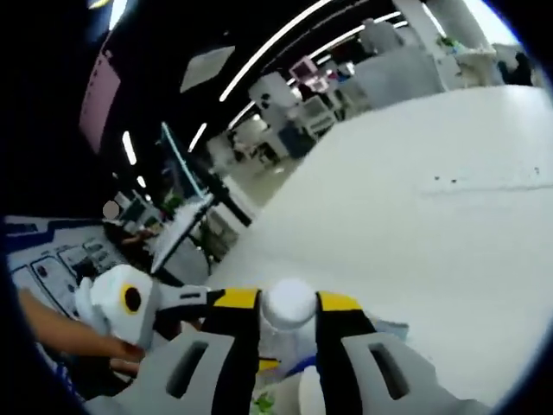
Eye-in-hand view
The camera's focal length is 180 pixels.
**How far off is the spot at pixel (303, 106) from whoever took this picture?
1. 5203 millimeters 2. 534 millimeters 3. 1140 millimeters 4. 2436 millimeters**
4. 2436 millimeters

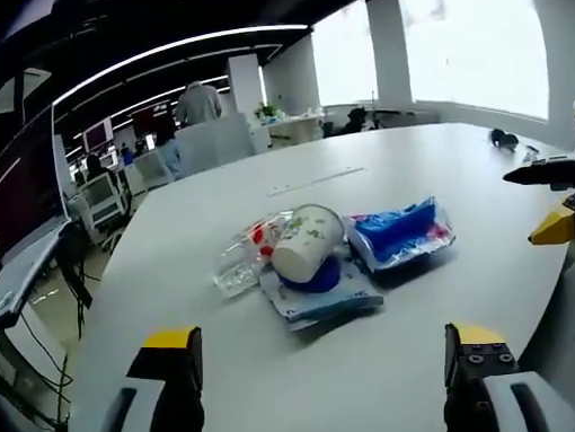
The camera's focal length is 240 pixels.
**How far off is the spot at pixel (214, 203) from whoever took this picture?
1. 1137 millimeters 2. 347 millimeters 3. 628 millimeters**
3. 628 millimeters

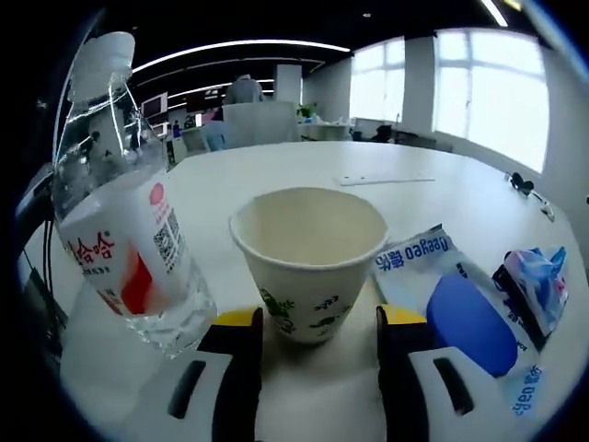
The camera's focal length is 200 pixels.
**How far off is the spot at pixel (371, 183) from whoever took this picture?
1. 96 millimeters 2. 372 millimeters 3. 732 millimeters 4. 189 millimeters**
2. 372 millimeters

